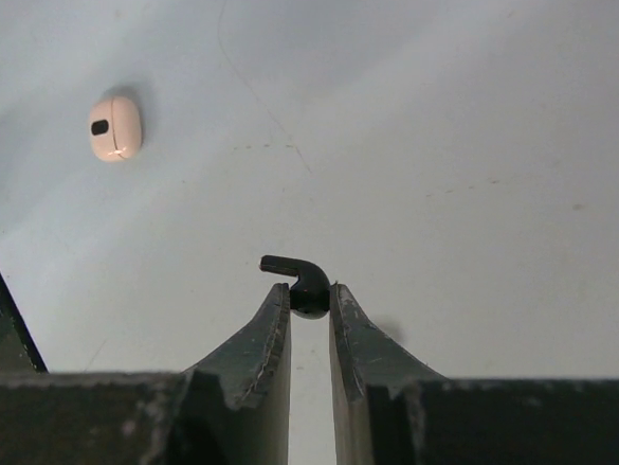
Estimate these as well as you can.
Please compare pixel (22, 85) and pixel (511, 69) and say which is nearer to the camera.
pixel (511, 69)
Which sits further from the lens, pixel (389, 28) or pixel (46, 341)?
pixel (46, 341)
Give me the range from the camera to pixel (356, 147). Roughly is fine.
approximately 35 centimetres
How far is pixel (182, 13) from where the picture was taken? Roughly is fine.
approximately 39 centimetres
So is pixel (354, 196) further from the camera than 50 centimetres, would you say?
no
